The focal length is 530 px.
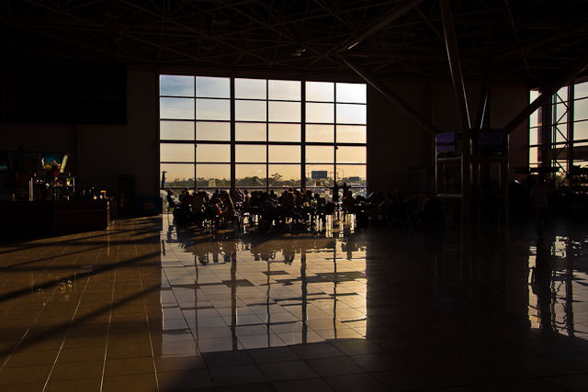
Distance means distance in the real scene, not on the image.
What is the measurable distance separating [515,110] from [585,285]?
23.8 meters

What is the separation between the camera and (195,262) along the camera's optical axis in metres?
8.90

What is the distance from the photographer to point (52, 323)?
16.2ft

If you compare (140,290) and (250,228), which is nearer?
(140,290)

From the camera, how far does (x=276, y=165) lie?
83.9 ft

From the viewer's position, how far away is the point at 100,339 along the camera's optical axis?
4.45 metres

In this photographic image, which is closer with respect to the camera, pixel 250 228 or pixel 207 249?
pixel 207 249

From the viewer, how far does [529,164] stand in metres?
28.5

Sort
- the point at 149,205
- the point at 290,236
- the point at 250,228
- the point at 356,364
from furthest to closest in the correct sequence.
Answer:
the point at 149,205
the point at 250,228
the point at 290,236
the point at 356,364

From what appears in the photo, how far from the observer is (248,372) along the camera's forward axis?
3.65m

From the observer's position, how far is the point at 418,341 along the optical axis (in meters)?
4.34

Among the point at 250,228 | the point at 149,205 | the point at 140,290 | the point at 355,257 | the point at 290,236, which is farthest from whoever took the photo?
the point at 149,205

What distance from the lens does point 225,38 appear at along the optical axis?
67.2 ft

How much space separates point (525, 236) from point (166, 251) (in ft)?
28.3

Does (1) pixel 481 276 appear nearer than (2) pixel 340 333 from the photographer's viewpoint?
No

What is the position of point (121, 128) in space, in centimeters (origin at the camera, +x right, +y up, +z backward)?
(-762, 301, -2364)

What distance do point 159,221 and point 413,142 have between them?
13997mm

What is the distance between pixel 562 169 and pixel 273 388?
1019 inches

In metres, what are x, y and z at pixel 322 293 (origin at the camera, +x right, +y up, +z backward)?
(0.34, -1.15, -6.29)

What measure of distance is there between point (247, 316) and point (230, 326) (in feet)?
1.26

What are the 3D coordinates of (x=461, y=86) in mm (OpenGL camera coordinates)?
(5096, 3323, -16250)

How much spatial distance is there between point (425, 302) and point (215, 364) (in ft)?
9.34

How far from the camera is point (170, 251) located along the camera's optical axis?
1048cm
